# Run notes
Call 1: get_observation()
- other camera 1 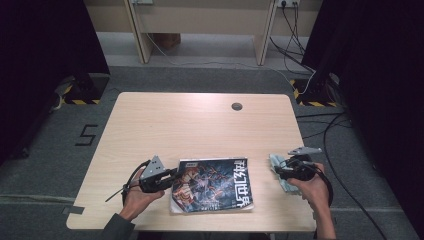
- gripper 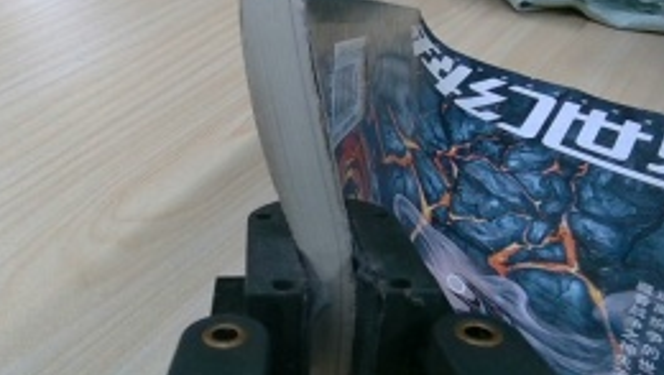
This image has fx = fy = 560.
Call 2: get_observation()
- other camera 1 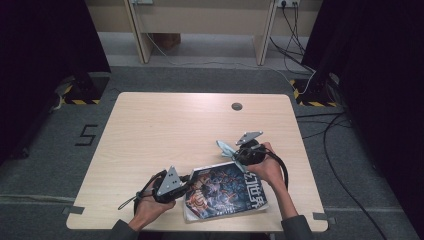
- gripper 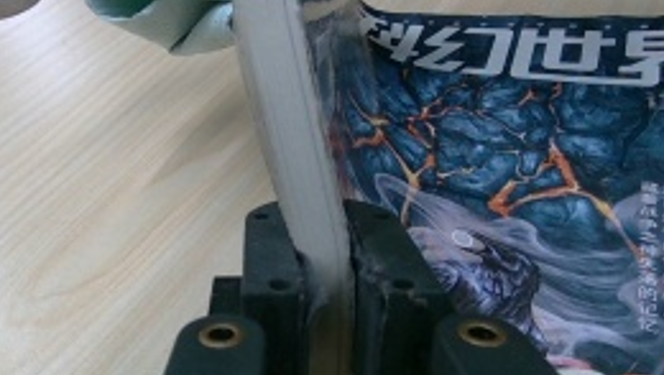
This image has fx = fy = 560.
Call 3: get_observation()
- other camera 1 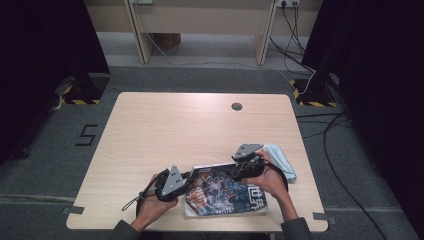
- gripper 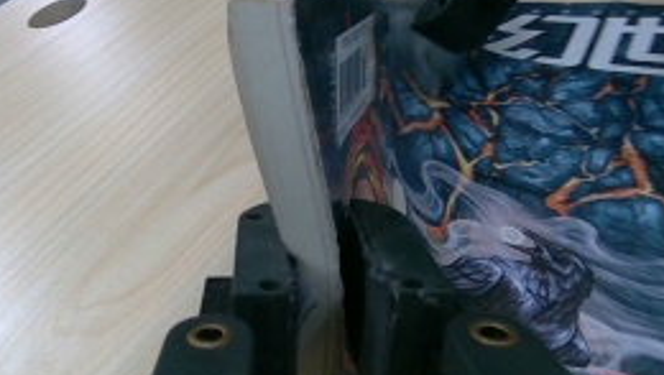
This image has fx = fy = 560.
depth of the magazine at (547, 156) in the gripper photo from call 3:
218 millimeters
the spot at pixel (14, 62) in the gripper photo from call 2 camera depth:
344 millimeters
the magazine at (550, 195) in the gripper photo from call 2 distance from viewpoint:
214 millimeters
